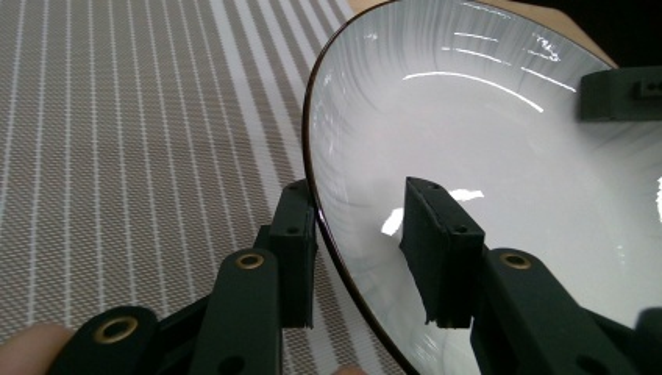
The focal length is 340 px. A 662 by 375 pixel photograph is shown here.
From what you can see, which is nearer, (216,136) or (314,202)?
(314,202)

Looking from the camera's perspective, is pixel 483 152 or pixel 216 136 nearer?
pixel 483 152

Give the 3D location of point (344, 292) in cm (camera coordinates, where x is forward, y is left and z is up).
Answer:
(19.3, -0.7, -6.0)

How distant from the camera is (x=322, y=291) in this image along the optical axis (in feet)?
0.621

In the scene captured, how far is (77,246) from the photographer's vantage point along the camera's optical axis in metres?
0.162

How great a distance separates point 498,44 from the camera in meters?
0.169

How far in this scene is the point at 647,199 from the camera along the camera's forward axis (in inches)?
6.29

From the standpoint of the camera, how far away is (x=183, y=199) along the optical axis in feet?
0.628

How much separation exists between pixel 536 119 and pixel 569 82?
0.023 meters

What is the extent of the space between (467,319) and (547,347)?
3.1 centimetres

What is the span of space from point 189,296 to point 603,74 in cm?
22.4

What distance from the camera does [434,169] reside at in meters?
0.156

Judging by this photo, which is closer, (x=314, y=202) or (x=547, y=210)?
(x=314, y=202)

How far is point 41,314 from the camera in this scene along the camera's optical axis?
144 millimetres

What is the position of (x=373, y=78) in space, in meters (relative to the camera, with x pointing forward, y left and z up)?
(0.159, -0.020, 0.051)

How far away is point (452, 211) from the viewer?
0.256 ft

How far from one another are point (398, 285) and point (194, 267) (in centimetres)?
11.7
